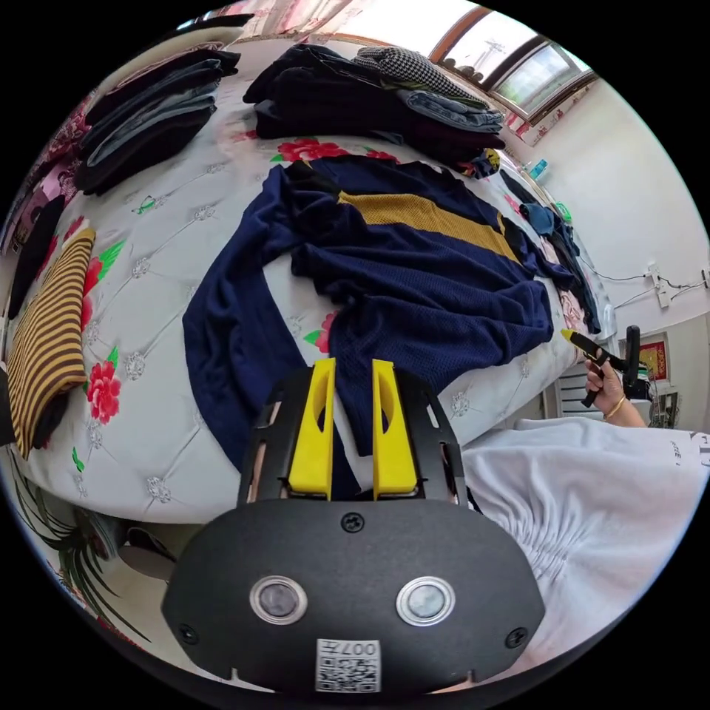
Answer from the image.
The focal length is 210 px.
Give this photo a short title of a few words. Folding laundry with a gripper
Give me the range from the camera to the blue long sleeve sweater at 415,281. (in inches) approximately 11 inches
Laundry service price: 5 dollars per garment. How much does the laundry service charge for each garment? The laundry service charges 5 dollars per garment.
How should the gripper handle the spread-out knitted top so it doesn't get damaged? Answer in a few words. Pinch gently, avoid stretching the knit
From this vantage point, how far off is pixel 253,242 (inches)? approximately 8 inches
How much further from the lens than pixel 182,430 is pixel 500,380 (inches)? approximately 5 inches
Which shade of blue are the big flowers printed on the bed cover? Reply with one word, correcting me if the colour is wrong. Red
